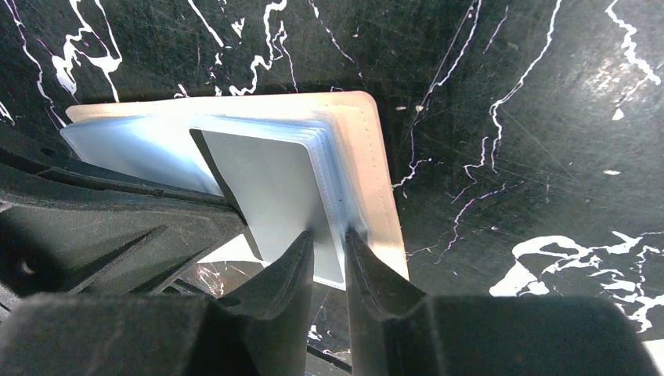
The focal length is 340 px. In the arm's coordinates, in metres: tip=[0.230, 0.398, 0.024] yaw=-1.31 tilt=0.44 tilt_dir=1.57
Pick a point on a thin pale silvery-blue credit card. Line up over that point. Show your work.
Thin pale silvery-blue credit card: pixel (270, 188)
Where the gripper would land: (327, 235)
Gap right in the image ≈ -0.024 m
Gap up in the image ≈ 0.022 m
Image right, in the arm's axes = (cos(yaw), sin(yaw)) = (cos(-1.31), sin(-1.31)) = (0.258, -0.966)
Image up, in the arm's axes = (-sin(yaw), cos(yaw)) = (0.966, 0.258)
Move = gap right * image right + gap up * image up = -0.024 * (0.258, -0.966) + 0.022 * (0.966, 0.258) = (0.015, 0.029) m
New position = tip + move = (0.230, 0.398) + (0.015, 0.029) = (0.245, 0.427) m
Length of the move = sqrt(0.015^2 + 0.029^2) = 0.033 m
Lined up to begin with (within 0.02 m)? 0.033 >= 0.02, so no
